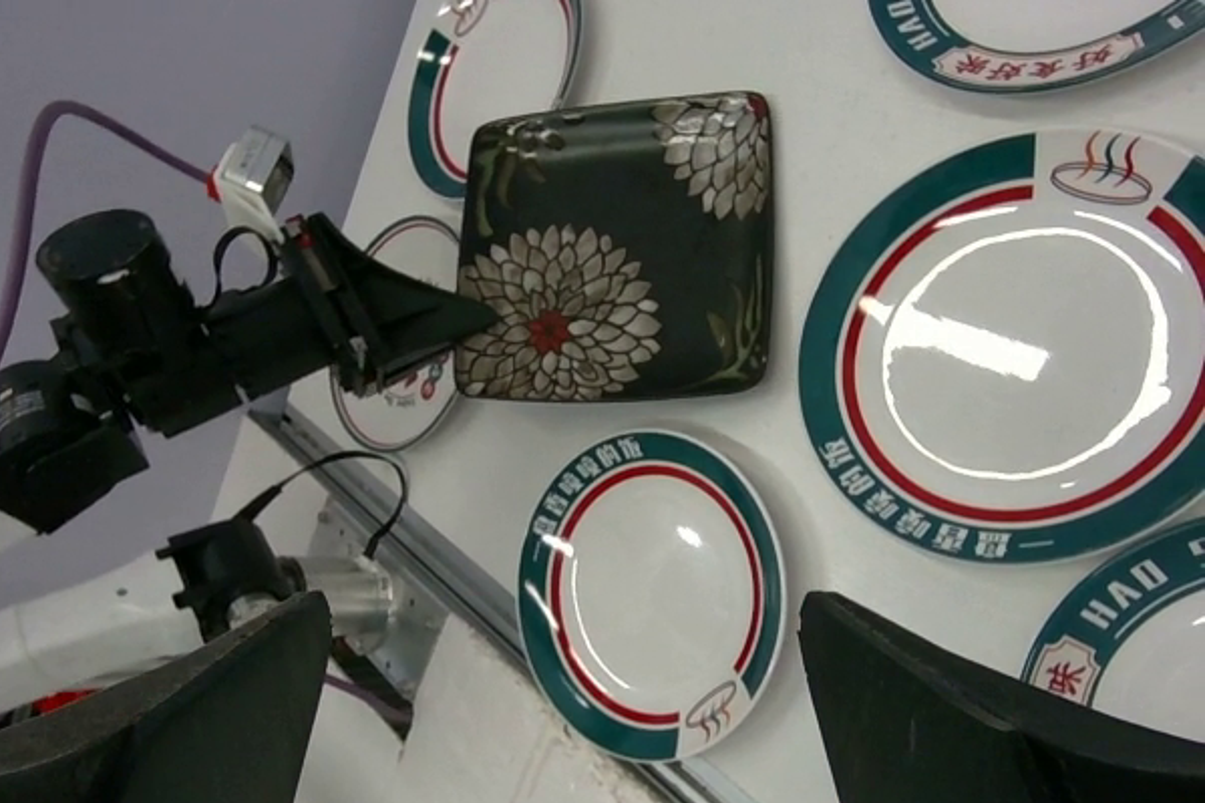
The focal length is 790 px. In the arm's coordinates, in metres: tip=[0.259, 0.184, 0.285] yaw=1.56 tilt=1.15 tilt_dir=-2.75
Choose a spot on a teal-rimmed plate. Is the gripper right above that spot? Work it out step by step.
Teal-rimmed plate: pixel (970, 45)
Going straight down, the gripper lands at: (981, 606)
Gap right in the picture ≈ 0.022 m
Gap up in the picture ≈ 0.272 m
Picture right, in the arm's axes = (cos(yaw), sin(yaw)) = (cos(1.56), sin(1.56)) = (0.011, 1.000)
Picture up, in the arm's axes = (-sin(yaw), cos(yaw)) = (-1.000, 0.011)
Move = gap right × picture right + gap up × picture up = 0.022 × (0.011, 1.000) + 0.272 × (-1.000, 0.011) = (-0.272, 0.025) m
Goal = tip + move = (0.259, 0.184) + (-0.272, 0.025) = (-0.013, 0.209) m
Distance to move = √((-0.272)² + 0.025²) = 0.273 m
Lined up (within 0.02 m)? 0.273 ≥ 0.02, so no
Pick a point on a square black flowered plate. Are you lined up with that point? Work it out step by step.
Square black flowered plate: pixel (616, 246)
Going straight down, the gripper lands at: (981, 606)
Gap right in the picture ≈ -0.176 m
Gap up in the picture ≈ 0.219 m
Picture right, in the arm's axes = (cos(yaw), sin(yaw)) = (cos(1.56), sin(1.56)) = (0.011, 1.000)
Picture up, in the arm's axes = (-sin(yaw), cos(yaw)) = (-1.000, 0.011)
Move = gap right × picture right + gap up × picture up = -0.176 × (0.011, 1.000) + 0.219 × (-1.000, 0.011) = (-0.221, -0.174) m
Goal = tip + move = (0.259, 0.184) + (-0.221, -0.174) = (0.038, 0.010) m
Distance to move = √((-0.221)² + (-0.174)²) = 0.281 m
Lined up (within 0.02 m)? 0.281 ≥ 0.02, so no
